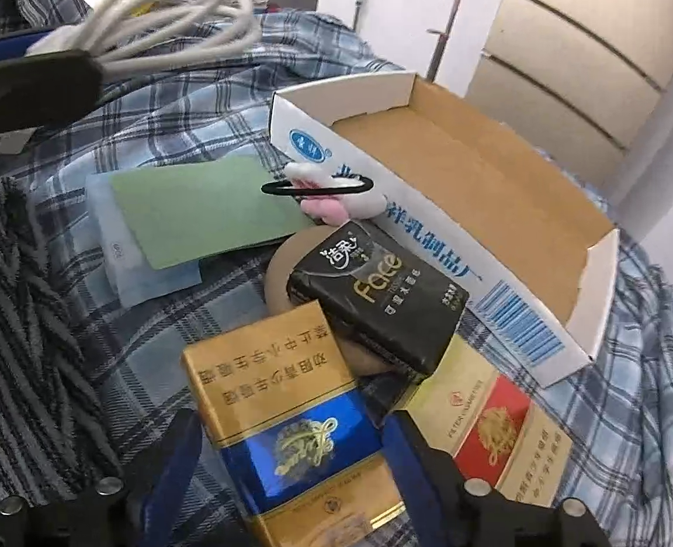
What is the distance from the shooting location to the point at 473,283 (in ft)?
0.596

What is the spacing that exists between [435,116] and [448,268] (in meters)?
0.211

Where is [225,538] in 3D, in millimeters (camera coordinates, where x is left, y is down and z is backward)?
(38, 96, -101)

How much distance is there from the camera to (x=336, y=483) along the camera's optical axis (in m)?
0.100

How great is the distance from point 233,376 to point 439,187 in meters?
0.212

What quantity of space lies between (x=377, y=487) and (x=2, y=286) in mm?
173

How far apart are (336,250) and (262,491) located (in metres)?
0.093

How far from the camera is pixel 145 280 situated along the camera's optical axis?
13.8cm

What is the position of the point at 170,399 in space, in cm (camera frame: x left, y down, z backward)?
(6.7, 5.0, -12.8)

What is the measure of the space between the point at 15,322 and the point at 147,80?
0.260m

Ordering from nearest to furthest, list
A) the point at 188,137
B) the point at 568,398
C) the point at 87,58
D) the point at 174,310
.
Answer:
1. the point at 87,58
2. the point at 174,310
3. the point at 568,398
4. the point at 188,137

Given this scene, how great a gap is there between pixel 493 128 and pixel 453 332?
250 millimetres

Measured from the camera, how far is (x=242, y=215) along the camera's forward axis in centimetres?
17.2

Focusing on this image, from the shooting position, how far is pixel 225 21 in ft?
1.137

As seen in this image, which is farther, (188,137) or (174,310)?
(188,137)

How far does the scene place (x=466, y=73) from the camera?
53.02 inches

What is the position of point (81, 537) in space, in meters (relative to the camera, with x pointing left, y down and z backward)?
(0.051, 0.053, -0.044)

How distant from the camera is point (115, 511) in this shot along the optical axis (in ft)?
0.187

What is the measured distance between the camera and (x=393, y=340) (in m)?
0.124

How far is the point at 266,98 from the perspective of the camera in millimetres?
302

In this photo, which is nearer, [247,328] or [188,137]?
[247,328]

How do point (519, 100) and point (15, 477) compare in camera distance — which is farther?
point (519, 100)

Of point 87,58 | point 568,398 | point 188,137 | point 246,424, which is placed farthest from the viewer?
point 188,137
